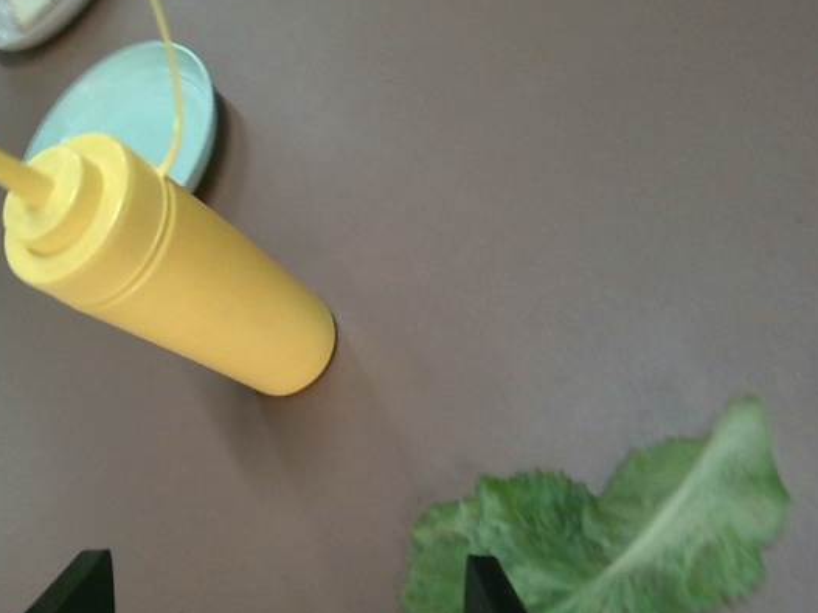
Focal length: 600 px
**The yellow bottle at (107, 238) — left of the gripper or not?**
yes

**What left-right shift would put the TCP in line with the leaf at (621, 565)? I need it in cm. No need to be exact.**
right 12

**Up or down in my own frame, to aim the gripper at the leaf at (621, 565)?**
down

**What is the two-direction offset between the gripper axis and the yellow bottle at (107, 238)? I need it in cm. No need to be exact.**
left 6, up 9

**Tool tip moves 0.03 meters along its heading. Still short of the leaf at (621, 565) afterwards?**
yes

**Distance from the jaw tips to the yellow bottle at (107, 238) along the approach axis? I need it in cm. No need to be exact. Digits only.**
5

